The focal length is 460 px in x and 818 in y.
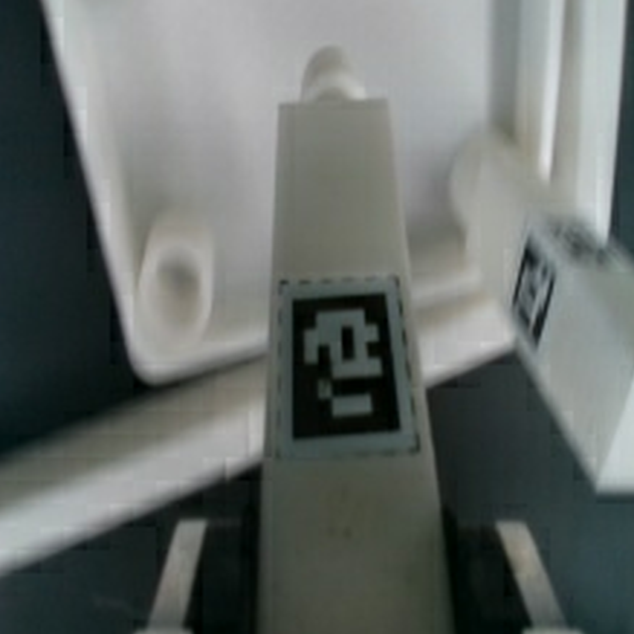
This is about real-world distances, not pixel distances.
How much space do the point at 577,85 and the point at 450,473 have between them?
0.17m

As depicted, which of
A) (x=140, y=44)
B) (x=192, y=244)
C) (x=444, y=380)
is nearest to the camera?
(x=140, y=44)

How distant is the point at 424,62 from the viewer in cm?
23.2

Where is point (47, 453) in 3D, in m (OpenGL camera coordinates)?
(-0.160, -0.046, -0.276)

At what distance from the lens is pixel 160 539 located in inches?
12.69

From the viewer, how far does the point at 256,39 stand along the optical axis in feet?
0.72

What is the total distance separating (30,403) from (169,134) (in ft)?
0.43

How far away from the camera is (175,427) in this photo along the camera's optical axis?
26.8cm

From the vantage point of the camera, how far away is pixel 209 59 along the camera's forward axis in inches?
8.63

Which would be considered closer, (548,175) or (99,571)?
(548,175)

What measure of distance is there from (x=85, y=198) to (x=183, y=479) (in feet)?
0.34

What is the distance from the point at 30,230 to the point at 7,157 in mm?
23

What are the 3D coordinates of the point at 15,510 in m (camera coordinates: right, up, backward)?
(-0.173, -0.063, -0.265)

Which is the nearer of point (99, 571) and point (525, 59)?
point (525, 59)

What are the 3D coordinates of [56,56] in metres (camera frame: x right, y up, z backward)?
(-0.119, 0.067, -0.212)

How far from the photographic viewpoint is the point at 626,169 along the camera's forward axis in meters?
0.27

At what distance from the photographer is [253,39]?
21.9 centimetres

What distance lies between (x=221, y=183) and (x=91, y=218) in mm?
68

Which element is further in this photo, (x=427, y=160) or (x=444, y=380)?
(x=444, y=380)

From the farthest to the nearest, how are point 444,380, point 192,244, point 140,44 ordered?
1. point 444,380
2. point 192,244
3. point 140,44

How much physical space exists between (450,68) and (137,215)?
0.549 ft

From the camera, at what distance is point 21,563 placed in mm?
315

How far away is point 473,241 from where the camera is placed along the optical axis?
0.838 ft
